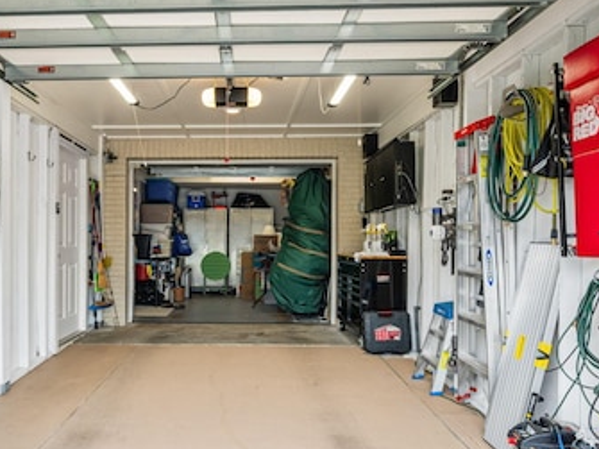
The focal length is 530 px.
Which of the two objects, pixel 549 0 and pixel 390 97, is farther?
pixel 390 97

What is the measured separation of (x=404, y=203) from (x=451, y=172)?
0.86 metres

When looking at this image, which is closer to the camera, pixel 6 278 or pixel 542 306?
pixel 542 306

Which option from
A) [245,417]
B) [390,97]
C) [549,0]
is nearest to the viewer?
[549,0]

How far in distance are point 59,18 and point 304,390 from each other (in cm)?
324

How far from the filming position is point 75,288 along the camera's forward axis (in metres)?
6.23

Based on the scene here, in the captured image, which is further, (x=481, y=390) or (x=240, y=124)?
(x=240, y=124)

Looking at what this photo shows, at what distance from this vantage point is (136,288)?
9.19 metres

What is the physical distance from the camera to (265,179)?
11002mm

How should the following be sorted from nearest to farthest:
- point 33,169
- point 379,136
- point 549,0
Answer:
point 549,0 < point 33,169 < point 379,136

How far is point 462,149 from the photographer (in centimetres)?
435

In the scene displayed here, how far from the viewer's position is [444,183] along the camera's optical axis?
5.17 metres

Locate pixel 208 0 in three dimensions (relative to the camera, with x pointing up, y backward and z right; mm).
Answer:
(1156, -2762, -483)

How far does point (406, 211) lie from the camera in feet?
20.8

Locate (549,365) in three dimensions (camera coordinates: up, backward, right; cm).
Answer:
(-81, -326, 140)

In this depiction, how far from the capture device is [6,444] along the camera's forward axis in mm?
2953

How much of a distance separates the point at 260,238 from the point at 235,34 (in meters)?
8.48

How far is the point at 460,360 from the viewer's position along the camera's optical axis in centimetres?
431

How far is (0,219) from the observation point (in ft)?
12.8

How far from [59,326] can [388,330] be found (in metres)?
3.64

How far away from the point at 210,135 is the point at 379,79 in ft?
9.49

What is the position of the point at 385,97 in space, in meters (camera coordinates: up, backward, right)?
(1.34, -5.91, 0.87)

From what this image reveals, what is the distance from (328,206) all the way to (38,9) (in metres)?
5.77
